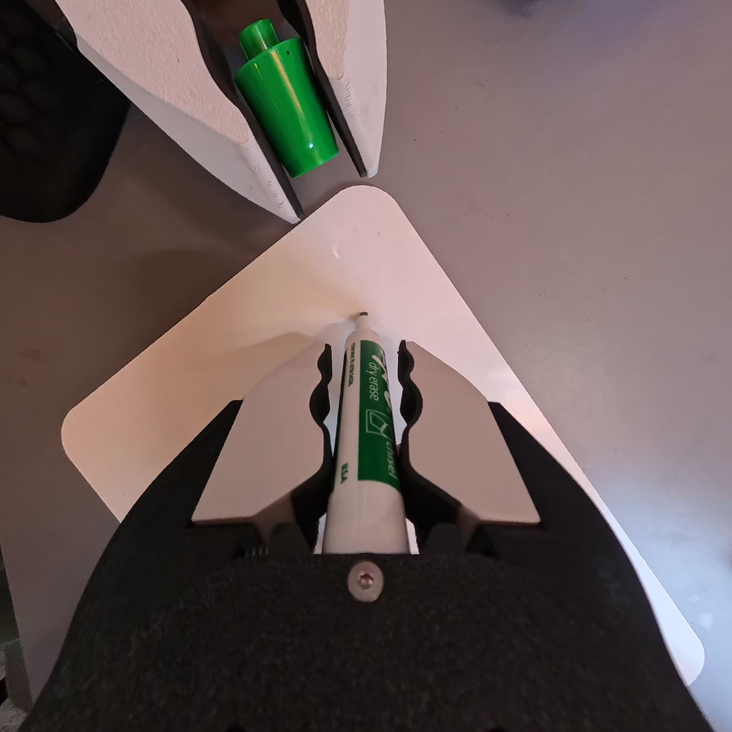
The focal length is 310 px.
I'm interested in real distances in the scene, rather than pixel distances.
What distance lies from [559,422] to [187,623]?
0.172 metres

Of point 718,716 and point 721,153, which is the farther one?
point 718,716

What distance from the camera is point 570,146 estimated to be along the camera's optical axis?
5.78 inches

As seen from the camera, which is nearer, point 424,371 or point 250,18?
point 424,371

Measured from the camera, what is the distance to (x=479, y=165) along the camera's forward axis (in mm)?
150

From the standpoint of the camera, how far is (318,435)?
0.082 meters

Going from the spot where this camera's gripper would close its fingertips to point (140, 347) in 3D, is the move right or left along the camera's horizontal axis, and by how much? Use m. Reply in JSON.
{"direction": "left", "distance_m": 0.124}

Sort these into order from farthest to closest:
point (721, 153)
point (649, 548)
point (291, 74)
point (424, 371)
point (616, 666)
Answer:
point (649, 548) > point (721, 153) > point (424, 371) > point (291, 74) > point (616, 666)

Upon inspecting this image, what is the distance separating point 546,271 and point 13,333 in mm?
292

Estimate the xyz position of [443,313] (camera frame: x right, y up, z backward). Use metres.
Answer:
(0.040, 0.027, -0.158)

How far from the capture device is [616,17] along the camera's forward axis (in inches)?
5.51

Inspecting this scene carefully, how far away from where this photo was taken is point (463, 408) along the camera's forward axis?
0.298 feet

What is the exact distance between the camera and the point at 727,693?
16.9cm

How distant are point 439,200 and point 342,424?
12.7cm

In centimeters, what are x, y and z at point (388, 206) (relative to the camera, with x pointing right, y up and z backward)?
(1.1, 8.0, -15.3)

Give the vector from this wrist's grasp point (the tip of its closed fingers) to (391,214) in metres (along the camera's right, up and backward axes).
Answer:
(0.013, 0.068, -0.009)

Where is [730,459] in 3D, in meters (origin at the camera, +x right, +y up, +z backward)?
(0.186, -0.048, -0.157)

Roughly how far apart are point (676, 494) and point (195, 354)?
26.5cm

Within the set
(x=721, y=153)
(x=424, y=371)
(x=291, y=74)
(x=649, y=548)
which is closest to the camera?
(x=291, y=74)

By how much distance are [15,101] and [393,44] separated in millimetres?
179

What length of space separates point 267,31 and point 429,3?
0.134 m

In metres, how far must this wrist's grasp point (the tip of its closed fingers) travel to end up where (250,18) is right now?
0.170

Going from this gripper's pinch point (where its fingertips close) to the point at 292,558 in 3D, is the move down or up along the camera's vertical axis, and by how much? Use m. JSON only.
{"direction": "down", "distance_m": 0.041}

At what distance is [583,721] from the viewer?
0.037m

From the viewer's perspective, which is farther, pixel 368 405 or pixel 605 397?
pixel 605 397

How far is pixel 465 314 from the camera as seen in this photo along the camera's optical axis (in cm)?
15.7

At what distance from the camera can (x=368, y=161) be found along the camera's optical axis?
8.1 centimetres
